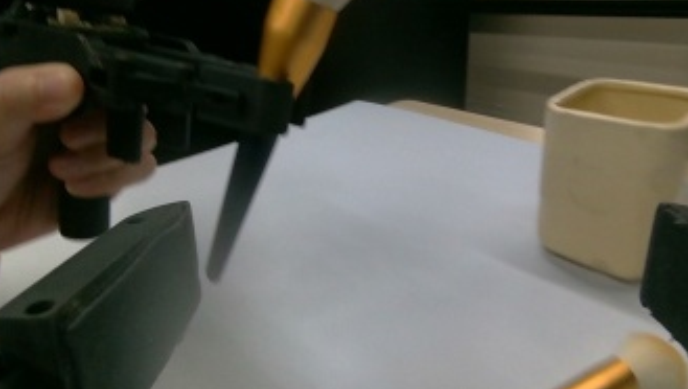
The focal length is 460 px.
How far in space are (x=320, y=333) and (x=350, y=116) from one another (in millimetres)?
425

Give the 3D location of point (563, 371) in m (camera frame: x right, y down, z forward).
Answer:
(0.115, 0.092, 0.230)

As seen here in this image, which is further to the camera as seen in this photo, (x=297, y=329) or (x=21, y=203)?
(x=297, y=329)

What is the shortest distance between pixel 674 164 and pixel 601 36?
1.37 m

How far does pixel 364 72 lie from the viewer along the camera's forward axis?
4.448 ft

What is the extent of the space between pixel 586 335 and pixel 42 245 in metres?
0.44

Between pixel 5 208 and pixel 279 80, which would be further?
pixel 5 208

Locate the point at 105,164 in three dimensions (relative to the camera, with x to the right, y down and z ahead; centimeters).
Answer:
(-11.5, -1.5, 22.8)

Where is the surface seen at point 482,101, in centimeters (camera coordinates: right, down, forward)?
(55.8, -37.5, 178.7)

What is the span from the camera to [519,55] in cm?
158.5

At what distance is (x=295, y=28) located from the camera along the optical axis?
18.2cm

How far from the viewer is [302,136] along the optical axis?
60.2 centimetres

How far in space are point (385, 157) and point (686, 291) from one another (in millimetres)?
433

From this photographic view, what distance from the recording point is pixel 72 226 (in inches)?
9.46

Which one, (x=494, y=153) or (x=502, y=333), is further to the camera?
(x=494, y=153)

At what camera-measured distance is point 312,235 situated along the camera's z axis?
1.254ft

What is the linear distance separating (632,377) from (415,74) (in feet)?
4.25

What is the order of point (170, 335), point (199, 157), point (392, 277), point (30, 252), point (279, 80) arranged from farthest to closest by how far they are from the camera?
point (199, 157) → point (30, 252) → point (392, 277) → point (279, 80) → point (170, 335)

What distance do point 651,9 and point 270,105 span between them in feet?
3.55

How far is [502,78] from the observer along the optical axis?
1673 millimetres

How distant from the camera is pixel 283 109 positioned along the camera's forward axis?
0.18 meters

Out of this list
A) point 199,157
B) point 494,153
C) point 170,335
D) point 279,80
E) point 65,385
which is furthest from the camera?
point 199,157

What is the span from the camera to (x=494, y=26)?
1613 millimetres
